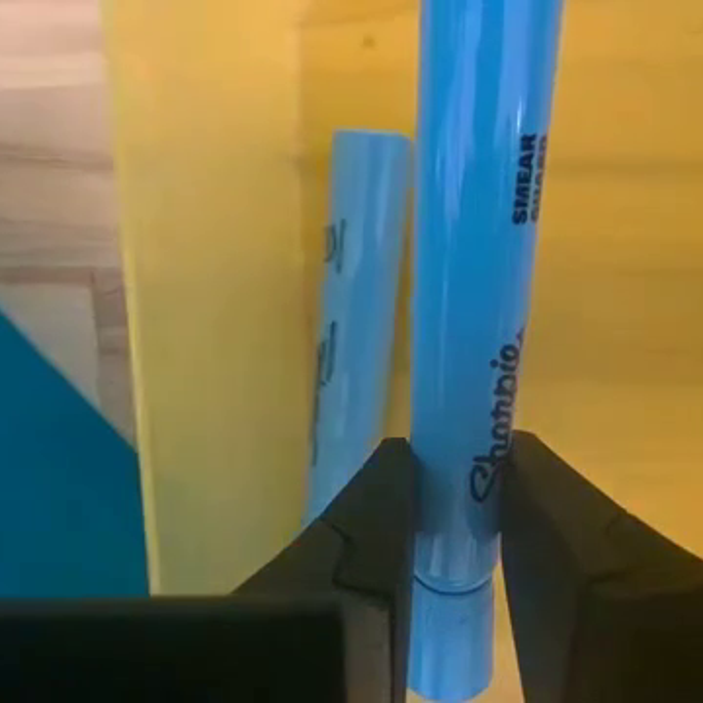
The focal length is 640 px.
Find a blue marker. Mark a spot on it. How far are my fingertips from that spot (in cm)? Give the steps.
Where the fingertips would meet: pixel (450, 464), depth ≈ 10.9 cm
Blue marker: pixel (487, 40), depth ≈ 7.6 cm
Forward = object depth - fingertip depth = 7.6 - 10.9 = -3.3 cm
Right of the fingertips ≈ 0.1 cm
Down from the fingertips ≈ -5.7 cm
Straight-line distance = √(forward² + right² + down²) = √((-3.3)² + 0.1² + (-5.7)²) = 6.6 cm
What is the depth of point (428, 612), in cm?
10.6
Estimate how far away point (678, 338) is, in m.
0.150
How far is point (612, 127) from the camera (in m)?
0.143
